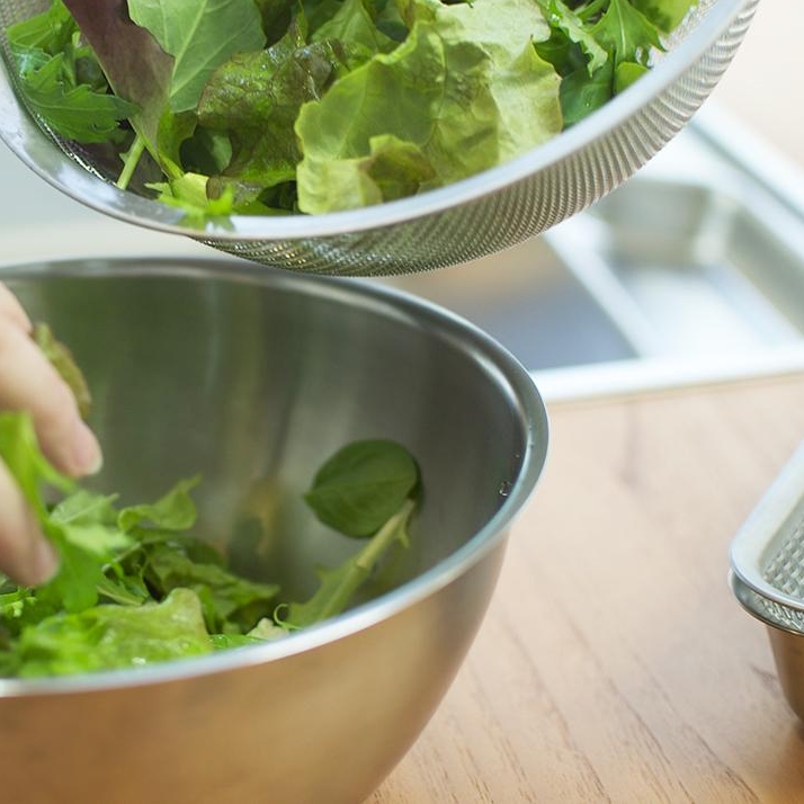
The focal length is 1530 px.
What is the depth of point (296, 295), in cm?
46.3
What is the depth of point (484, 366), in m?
0.411
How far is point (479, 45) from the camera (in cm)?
41.3
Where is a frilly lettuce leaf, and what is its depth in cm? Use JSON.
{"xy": [432, 104], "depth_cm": 41.8}
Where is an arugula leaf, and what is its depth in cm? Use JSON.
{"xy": [194, 0], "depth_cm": 44.1}
